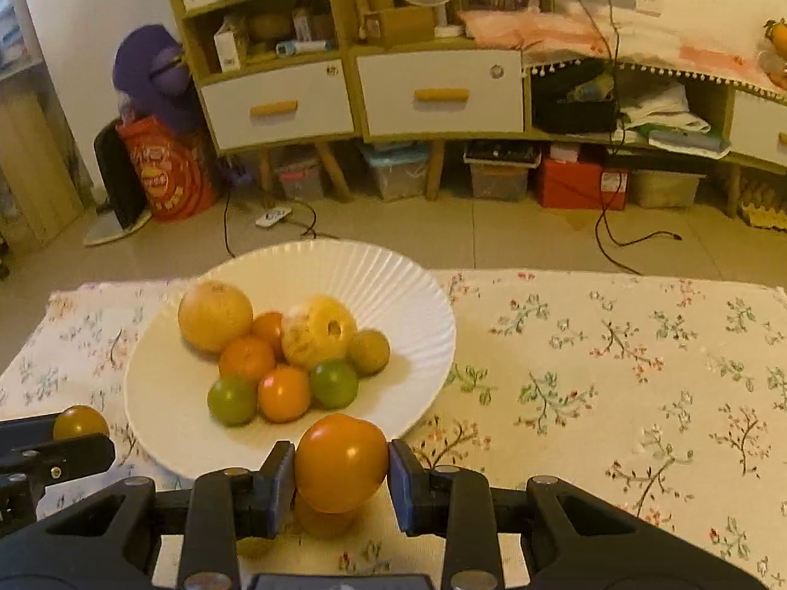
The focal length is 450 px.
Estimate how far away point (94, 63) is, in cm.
117.6
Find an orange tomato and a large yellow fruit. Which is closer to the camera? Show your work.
Orange tomato: at (342, 456), depth ≈ 13.3 cm
Large yellow fruit: at (214, 311), depth ≈ 28.5 cm
Compare the depths: 13.3 < 28.5
Closer to the camera: orange tomato
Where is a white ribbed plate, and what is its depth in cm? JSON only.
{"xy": [385, 289], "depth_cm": 31.0}
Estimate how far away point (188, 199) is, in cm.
126.8
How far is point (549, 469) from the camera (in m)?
0.219
